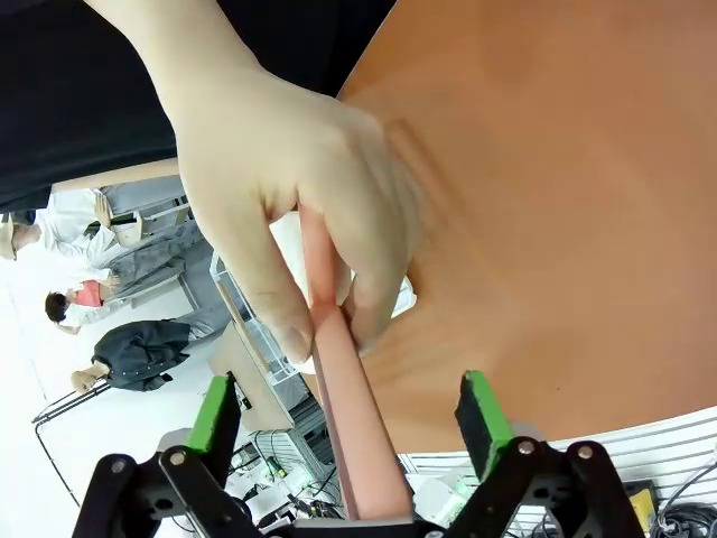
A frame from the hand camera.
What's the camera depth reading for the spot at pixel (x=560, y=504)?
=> around 3.6 inches
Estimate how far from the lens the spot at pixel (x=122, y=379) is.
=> around 98.8 inches
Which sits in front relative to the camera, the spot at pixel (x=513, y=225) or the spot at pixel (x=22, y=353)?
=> the spot at pixel (x=513, y=225)
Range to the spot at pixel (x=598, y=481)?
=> around 3.3 inches
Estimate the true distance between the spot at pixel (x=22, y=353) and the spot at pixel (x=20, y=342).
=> around 4.2 inches
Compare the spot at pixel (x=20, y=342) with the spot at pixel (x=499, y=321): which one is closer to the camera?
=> the spot at pixel (x=499, y=321)
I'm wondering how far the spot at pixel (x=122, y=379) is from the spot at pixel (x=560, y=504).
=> around 120.6 inches
